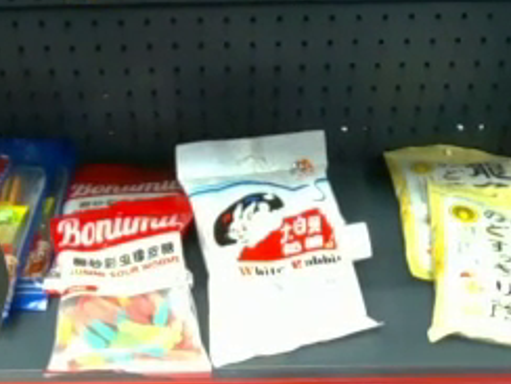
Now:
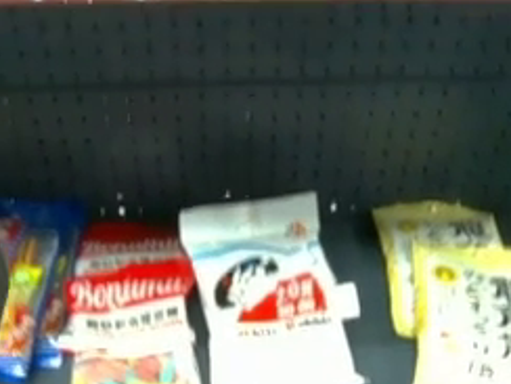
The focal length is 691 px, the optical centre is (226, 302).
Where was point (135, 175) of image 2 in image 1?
[128, 110]
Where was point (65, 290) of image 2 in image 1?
[52, 229]
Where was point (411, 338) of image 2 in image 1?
[428, 280]
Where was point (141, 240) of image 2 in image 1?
[135, 181]
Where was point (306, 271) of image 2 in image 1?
[314, 208]
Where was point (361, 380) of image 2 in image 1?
[374, 322]
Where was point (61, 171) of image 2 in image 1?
[49, 106]
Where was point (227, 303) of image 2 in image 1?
[227, 240]
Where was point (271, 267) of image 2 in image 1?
[275, 203]
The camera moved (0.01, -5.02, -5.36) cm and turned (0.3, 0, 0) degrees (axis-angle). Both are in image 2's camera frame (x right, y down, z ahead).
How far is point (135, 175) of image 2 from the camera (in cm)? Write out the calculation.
In image 1: (128, 110)
Lens distortion: small
With the camera's turn undone = (128, 110) rotated by (-0.3, 0, 0) degrees = (128, 114)
Shift in y = 114 - 175 = -61 px
Pixels from centre = 114 - 302 = -188 px
Depth = (focal length * move down - pixels from centre * move ahead) / shift = (691 * (-5.02) - (-188) * (-5.36)) / (-61) = (-3468.82 - 1007.68) / (-61) = -4476.5 / (-61) = 73.4 cm
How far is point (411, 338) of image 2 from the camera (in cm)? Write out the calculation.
In image 1: (428, 280)
Lens distortion: small
With the camera's turn undone = (428, 280) rotated by (-0.3, 0, 0) degrees = (428, 284)
Shift in y = 284 - 338 = -54 px
Pixels from centre = 284 - 302 = -18 px
Depth = (focal length * move down - pixels from centre * move ahead) / shift = (691 * (-5.02) - (-18) * (-5.36)) / (-54) = (-3468.82 - 96.48) / (-54) = -3565.3 / (-54) = 66.0 cm
